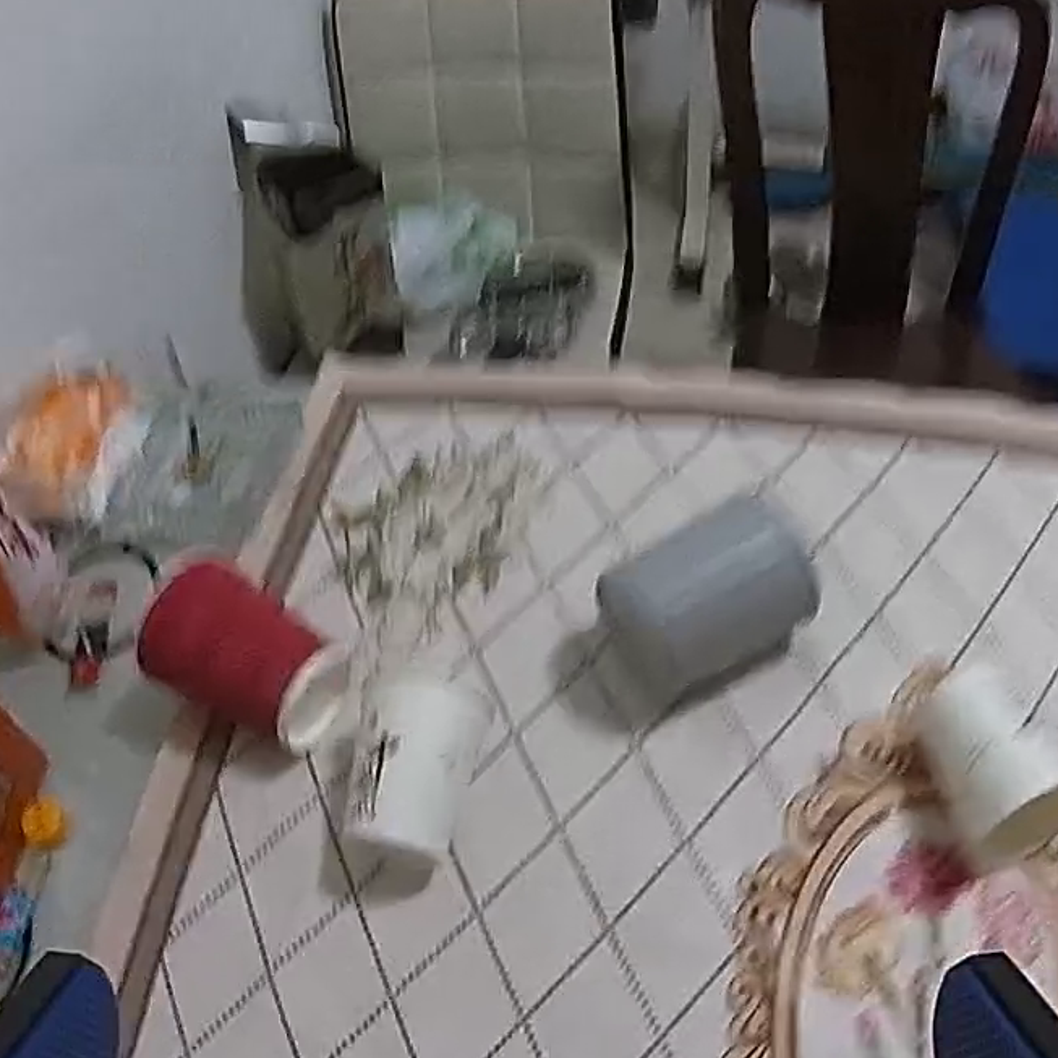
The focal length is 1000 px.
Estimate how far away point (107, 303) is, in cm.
84.3
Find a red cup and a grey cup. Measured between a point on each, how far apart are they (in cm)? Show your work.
Red cup: at (219, 640), depth ≈ 52.8 cm
Grey cup: at (723, 588), depth ≈ 50.9 cm
Offset in the image plane ≈ 27.1 cm
Depth offset = 52.8 - 50.9 = 1.9 cm
Straight-line distance = √(offset in the image plane² + depth offset²) = √(27.1² + 1.9²) = 27.2 cm
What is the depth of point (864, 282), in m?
1.179
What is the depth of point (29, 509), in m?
0.664
